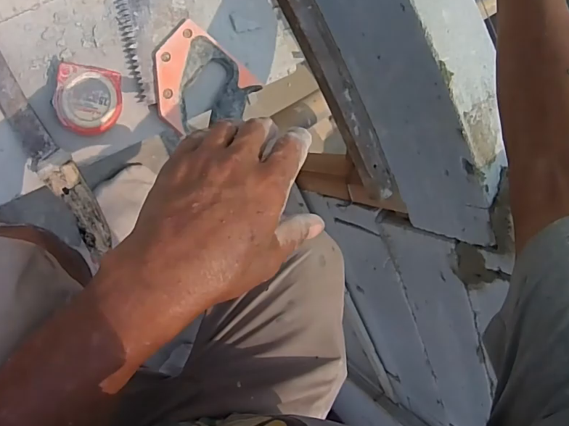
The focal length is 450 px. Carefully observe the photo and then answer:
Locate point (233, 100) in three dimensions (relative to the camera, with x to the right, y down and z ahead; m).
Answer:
(-0.057, -0.127, 0.494)

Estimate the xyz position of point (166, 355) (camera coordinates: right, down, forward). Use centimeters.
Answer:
(-19.1, 24.7, 71.5)

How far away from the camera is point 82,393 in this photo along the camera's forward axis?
8.69 inches

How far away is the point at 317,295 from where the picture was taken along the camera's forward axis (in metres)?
0.56

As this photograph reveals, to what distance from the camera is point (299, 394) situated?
18.92 inches

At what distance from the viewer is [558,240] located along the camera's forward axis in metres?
0.23

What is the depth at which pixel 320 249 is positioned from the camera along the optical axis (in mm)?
583

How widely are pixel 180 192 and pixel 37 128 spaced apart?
28.1 cm

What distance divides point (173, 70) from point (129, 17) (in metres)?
0.08

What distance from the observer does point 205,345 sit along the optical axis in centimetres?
53.0

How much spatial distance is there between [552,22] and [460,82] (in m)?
0.19

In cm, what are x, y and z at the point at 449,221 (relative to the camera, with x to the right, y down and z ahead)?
(22.6, 1.8, 58.9)

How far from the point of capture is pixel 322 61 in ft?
1.98

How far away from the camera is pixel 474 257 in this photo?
587 millimetres

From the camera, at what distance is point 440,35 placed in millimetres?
441
